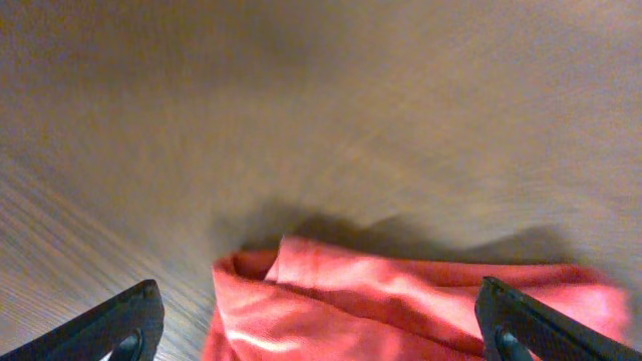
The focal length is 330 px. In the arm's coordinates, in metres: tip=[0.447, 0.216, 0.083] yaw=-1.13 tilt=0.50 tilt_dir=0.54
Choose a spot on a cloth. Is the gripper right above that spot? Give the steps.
Cloth: at (319, 301)
Spot straight below the gripper: (327, 251)
Offset right in the picture ≈ -0.004 m
Offset up in the picture ≈ -0.026 m
Picture right, in the arm's axes = (cos(yaw), sin(yaw)) = (cos(-1.13), sin(-1.13)) = (0.427, -0.904)
Picture up, in the arm's axes = (-sin(yaw), cos(yaw)) = (0.904, 0.427)
Move = offset right · picture right + offset up · picture up = -0.004 · (0.427, -0.904) + (-0.026) · (0.904, 0.427) = (-0.025, -0.007) m
New position = tip + move = (0.447, 0.216) + (-0.025, -0.007) = (0.422, 0.209) m
Length of the move = √((-0.025)² + (-0.007)²) = 0.026 m
Lined up (within 0.02 m)? 0.026 ≥ 0.02, so no
